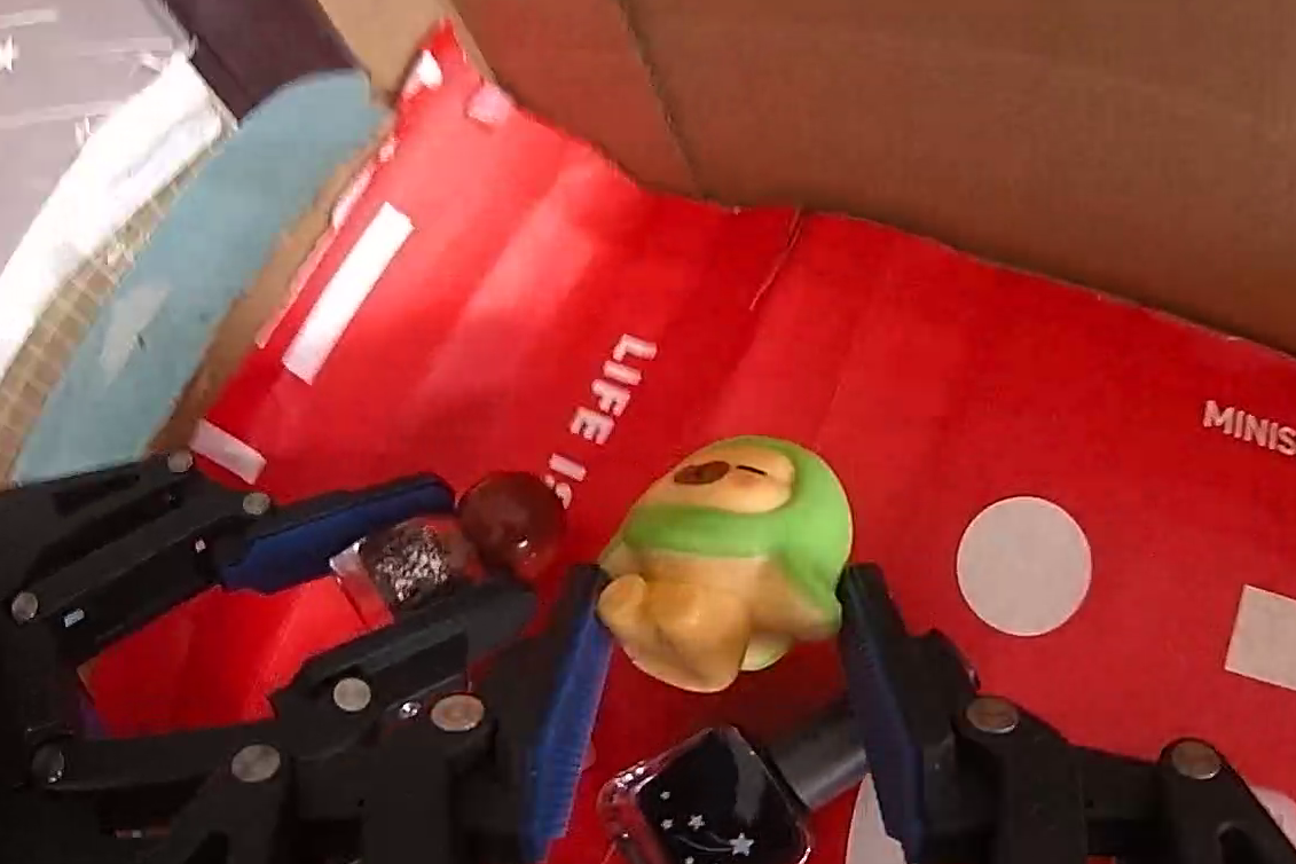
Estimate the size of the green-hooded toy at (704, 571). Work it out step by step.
Real span: about 4.3 cm
Edge pixels: (604, 620), (847, 503)
Span in the image = sqrt((847 - 604)^2 + (620 - 503)^2) = 270 px
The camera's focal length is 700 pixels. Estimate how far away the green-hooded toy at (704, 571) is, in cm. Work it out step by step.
Distance = focal length * real span / span in the image = 700 * 4.3 / 270 = 11.1 cm
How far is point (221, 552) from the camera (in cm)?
12.1
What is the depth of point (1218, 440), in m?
0.14
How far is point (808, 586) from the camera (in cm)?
10.2
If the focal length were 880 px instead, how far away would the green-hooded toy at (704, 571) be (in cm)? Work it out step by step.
Distance = focal length * real span / span in the image = 880 * 4.3 / 270 = 14.0 cm
